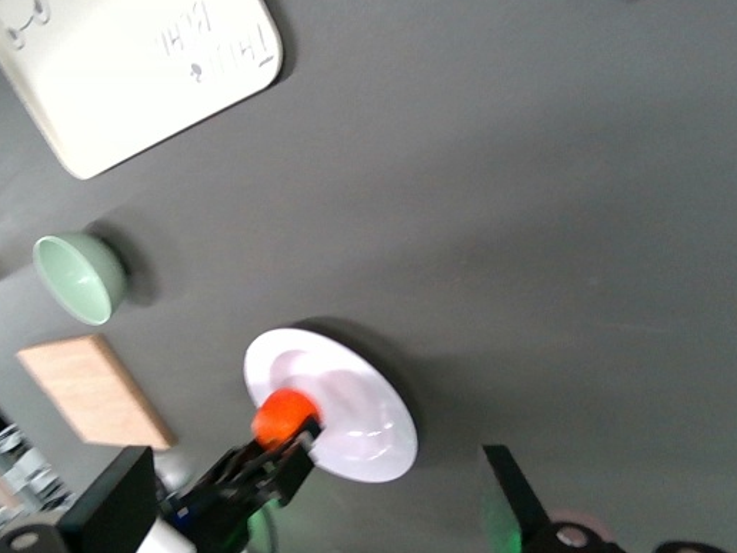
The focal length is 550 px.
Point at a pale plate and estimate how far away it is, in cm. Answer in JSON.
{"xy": [369, 439], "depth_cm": 62.4}
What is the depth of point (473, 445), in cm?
56.6
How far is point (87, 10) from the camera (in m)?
0.524
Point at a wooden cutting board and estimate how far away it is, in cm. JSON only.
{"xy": [79, 373], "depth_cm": 97.8}
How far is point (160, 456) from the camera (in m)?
1.018
